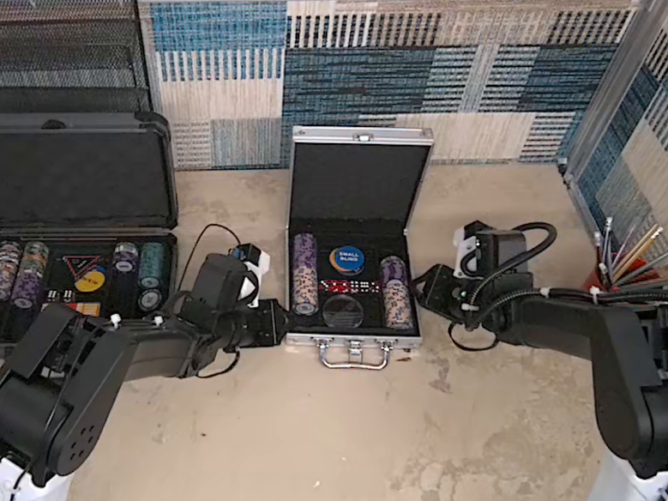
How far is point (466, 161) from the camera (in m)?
1.266
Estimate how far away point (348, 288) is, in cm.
104.1
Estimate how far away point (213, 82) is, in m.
1.120
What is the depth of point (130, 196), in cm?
103.3
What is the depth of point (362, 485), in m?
0.870
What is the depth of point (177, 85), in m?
1.120
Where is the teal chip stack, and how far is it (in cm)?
(153, 255), 105.9 cm
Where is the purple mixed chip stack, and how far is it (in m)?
(27, 286), 1.021 m
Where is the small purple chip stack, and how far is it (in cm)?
(124, 258), 105.8 cm
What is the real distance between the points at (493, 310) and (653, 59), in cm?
57.4
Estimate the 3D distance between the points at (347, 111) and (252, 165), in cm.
20.9
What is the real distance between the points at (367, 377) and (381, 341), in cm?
5.8
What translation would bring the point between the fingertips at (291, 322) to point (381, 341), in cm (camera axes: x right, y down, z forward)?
13.1, 2.4, -2.2
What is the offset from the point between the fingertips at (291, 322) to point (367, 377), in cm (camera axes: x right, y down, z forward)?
11.0, 7.8, -2.6
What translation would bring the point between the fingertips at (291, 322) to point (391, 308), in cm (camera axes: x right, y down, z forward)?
15.3, -2.2, 0.3
